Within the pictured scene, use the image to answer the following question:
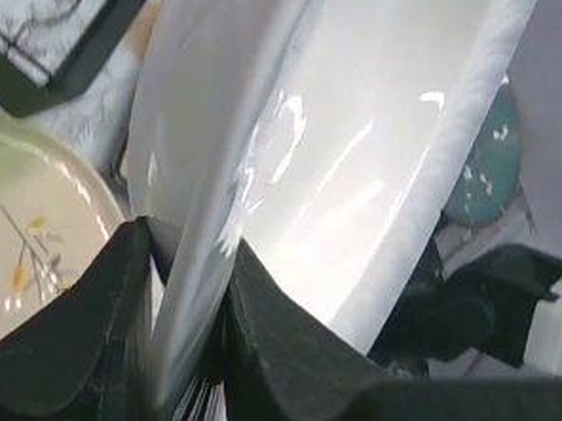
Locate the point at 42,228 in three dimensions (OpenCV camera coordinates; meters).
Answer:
(-0.137, 0.011, 0.417)

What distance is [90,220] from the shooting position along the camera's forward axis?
1.443 feet

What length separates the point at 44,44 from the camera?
42.4 cm

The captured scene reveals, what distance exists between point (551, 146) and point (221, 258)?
2.506 feet

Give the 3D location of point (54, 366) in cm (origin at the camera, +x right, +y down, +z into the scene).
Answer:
(-2.4, 1.7, 7.9)

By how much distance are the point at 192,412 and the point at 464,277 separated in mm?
461

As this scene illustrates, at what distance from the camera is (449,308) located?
0.56 metres

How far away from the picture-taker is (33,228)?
41.3 cm

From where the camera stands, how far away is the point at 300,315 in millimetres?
100

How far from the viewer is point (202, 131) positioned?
117mm

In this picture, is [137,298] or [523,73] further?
[523,73]

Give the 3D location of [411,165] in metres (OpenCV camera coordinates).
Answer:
(0.041, -0.014, 0.241)

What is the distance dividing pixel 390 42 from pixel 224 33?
109 mm

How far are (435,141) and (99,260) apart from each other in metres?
0.15

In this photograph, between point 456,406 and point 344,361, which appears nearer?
point 456,406

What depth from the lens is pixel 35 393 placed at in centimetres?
6.9

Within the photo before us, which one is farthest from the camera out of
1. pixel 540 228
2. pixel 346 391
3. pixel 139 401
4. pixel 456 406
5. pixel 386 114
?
pixel 540 228

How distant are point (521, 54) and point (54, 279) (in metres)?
0.56

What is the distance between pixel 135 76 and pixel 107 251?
375mm

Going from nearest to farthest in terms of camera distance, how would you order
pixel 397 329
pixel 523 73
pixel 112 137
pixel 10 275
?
pixel 10 275, pixel 112 137, pixel 397 329, pixel 523 73

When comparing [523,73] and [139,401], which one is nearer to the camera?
[139,401]

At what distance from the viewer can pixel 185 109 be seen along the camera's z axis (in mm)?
125

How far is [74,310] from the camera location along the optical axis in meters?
0.10
